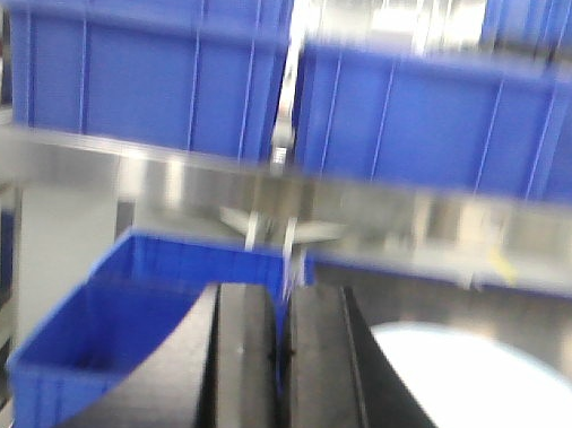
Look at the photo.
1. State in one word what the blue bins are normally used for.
Storage
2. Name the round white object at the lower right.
A white plate
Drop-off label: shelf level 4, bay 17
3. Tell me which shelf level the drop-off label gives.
Shelf level 4
4. What is the Euclidean distance between the shelf at (139,168) and the spot at (455,298)?
Estimated: 42.9 centimeters.
5. I'd like the distance from the camera to the spot at (455,298).
I'd say 73.4 centimeters.
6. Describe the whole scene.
Blue plastic bins sit on what looks like a metal rack, with a row of them along the top and an open one lower on the left. A round white object lies at the lower right, and dark gripper fingers reach in from the bottom. The image is somewhat blurry.
7. So is the surface at (18,35) further from the camera than 200 centimeters, would you say? Write 1 for yes and 0 for no.
0
8. How far does the shelf at (139,168) lie from the point of view of this shot?
The camera is 63.3 centimeters from the shelf at (139,168).
